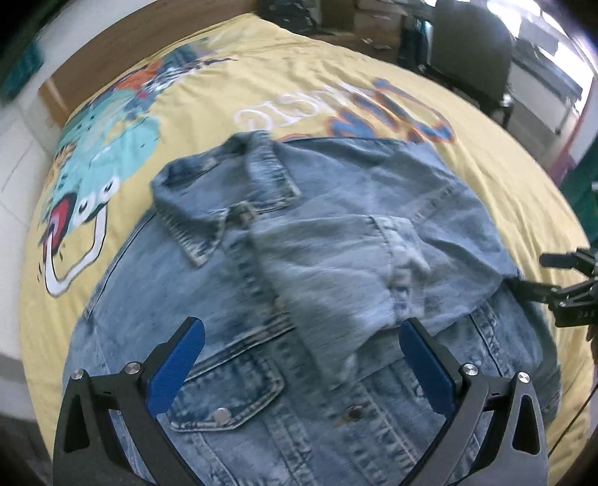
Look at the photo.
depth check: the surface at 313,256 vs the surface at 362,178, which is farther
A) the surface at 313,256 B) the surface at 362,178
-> B
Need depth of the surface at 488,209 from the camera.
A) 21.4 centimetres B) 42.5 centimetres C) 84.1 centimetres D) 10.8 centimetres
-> A
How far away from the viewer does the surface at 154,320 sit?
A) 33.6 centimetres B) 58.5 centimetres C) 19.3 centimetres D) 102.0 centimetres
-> C
